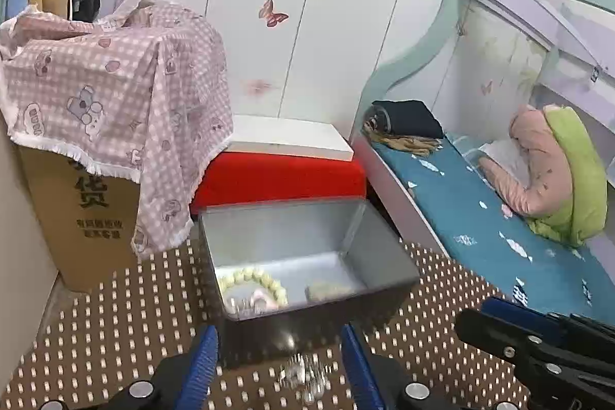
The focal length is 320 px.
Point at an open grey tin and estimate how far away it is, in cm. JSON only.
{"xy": [305, 234], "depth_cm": 27.7}
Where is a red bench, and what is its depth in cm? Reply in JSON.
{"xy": [281, 179], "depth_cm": 124.6}
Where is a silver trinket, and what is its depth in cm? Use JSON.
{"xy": [304, 375], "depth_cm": 21.2}
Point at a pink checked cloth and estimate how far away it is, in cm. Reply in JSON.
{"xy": [111, 102], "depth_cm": 53.6}
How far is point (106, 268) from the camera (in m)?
0.932
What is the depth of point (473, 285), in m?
0.314
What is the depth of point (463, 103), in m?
1.411
